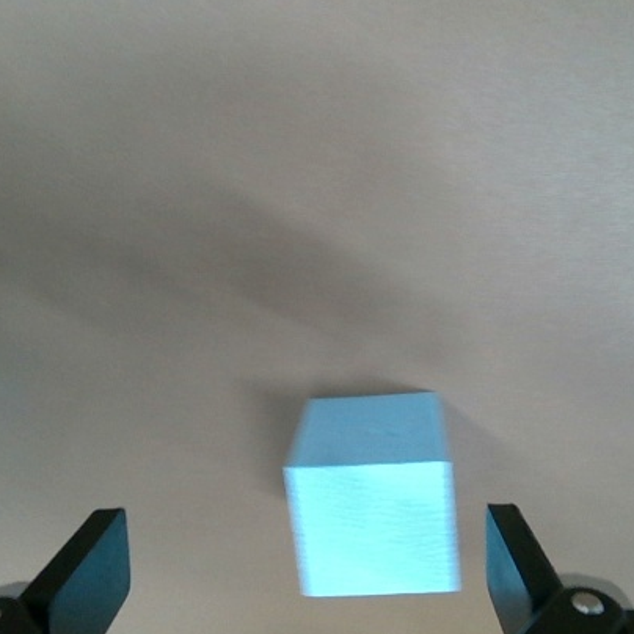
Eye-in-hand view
Query: Can you confirm the jaws are lined up with the light blue block to within 2 inches?
Result: Yes
Query: By how much should the gripper move forward to bring its tips level with the light blue block? Report lengths in inches. Round it.
Result: 3 inches
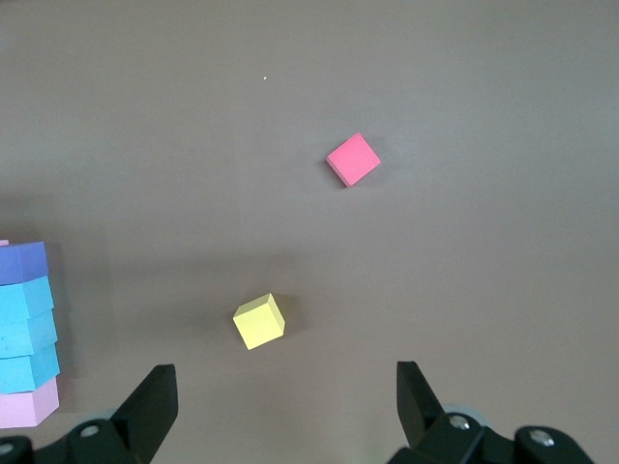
Query: Can you confirm the jaws are lined up with the loose yellow cube to within 2 inches?
Result: No
Query: By how much should the gripper move forward to bring its tips level with the loose yellow cube? Report lengths in inches. Round it.
Result: 17 inches
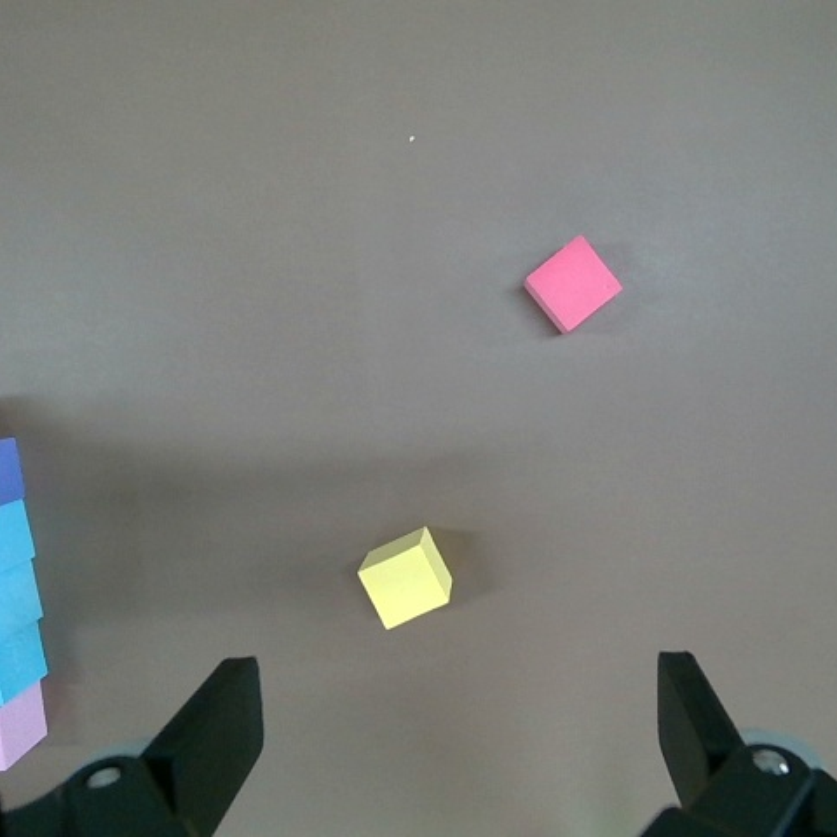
Query: By how much should the gripper move forward to bring its tips level with the loose yellow block? Report lengths in inches. Round it.
Result: 17 inches
